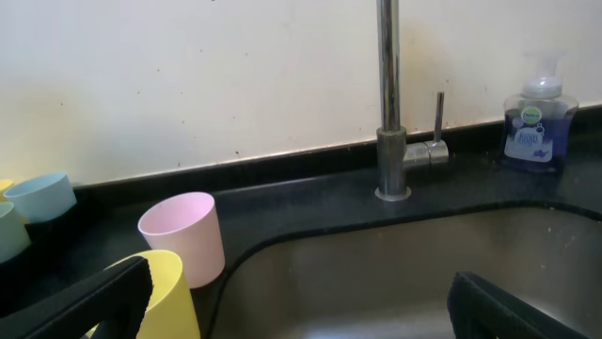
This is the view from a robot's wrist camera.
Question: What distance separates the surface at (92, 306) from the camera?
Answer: ~7.0 centimetres

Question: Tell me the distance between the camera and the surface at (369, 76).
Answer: ~45.6 centimetres

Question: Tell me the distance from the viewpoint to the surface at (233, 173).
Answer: ~50.4 centimetres

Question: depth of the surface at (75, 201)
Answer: ~48.9 centimetres

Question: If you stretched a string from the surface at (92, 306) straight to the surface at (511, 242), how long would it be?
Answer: ~45.3 centimetres

